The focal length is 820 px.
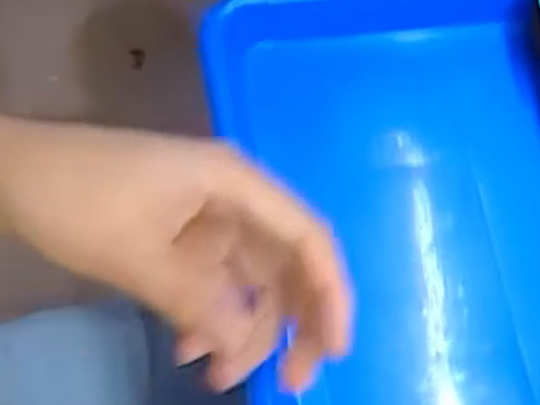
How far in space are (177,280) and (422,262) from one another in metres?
0.15

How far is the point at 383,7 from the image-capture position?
0.42 metres

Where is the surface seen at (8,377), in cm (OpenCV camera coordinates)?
(-17.2, 11.7, 57.1)

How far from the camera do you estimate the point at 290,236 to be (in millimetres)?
270

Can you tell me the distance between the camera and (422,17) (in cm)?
42.2

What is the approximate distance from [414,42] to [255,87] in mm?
87

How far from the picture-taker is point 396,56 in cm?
43.5

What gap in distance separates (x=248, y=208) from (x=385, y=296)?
13.0 centimetres

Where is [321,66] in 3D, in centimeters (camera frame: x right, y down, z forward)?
(2.8, -7.1, 43.4)

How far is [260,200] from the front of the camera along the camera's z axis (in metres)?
0.27

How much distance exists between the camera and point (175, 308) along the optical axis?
0.841 ft

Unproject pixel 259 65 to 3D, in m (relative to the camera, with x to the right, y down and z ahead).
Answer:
(-0.004, -0.070, 0.427)

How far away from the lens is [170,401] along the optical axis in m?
0.57

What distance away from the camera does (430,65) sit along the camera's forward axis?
0.43 meters

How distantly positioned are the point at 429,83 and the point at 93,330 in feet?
0.98

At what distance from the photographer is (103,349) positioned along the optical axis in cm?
58.3
